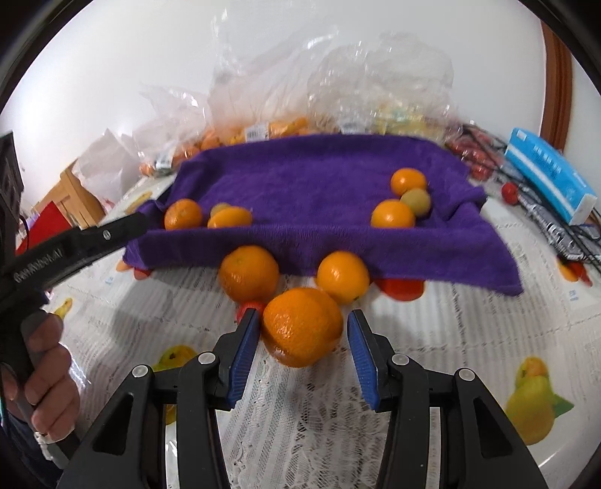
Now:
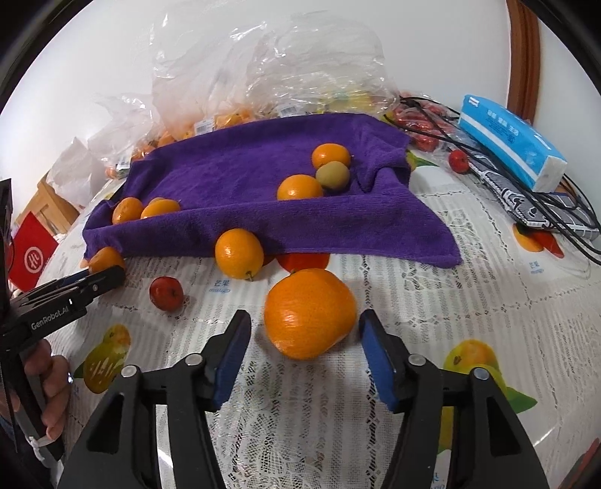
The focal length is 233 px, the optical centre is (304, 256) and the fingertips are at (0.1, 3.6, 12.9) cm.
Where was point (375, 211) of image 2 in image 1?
[470, 245]
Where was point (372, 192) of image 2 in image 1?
[459, 224]
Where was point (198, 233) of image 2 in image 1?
[289, 249]
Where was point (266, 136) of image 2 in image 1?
[330, 151]
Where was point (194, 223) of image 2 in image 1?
[290, 240]
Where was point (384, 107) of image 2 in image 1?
[449, 136]
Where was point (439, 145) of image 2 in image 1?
[492, 175]
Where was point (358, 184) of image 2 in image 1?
[438, 212]
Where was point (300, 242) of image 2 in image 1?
[399, 268]
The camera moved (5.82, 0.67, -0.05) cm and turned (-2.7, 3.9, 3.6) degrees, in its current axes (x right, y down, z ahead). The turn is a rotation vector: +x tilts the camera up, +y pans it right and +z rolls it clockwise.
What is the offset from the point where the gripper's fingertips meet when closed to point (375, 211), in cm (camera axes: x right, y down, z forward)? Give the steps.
Same point in image 1: (470, 245)
Lens distortion: too large to triangulate
Depth by eye: about 13.0 cm
Right of the camera: about 4.2 cm
Down from the camera: about -2.6 cm
From the fingertips = (right, down, depth) - fingertips = (4.2, -2.6, 13.0) - (0.1, 3.6, 12.9) = (4.1, -6.2, 0.1) cm
Between the fingers? no
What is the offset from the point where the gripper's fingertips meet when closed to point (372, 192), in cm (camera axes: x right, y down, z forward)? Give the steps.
Same point in image 1: (459, 224)
Lens distortion: too large to triangulate
Depth by eye: about 17.7 cm
Right of the camera: about 5.4 cm
Down from the camera: about -5.2 cm
From the fingertips = (right, down, depth) - fingertips = (5.4, -5.2, 17.7) - (0.1, 3.6, 12.9) = (5.3, -8.8, 4.8) cm
Between the fingers? no
